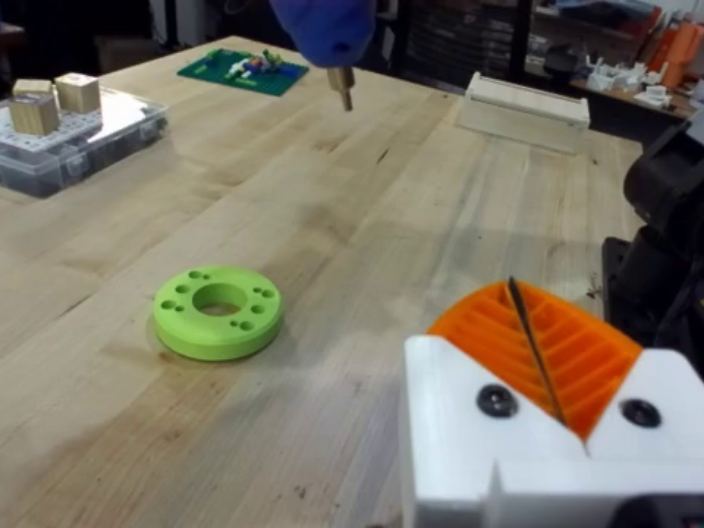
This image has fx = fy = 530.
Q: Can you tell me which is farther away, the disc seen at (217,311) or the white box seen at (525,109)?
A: white box
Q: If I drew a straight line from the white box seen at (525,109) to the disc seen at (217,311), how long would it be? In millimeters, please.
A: 612
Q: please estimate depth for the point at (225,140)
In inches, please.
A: 26.2
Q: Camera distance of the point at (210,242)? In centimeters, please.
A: 48.6
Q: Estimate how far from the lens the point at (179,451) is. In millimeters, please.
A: 315
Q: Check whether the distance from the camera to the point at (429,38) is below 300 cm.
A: Yes
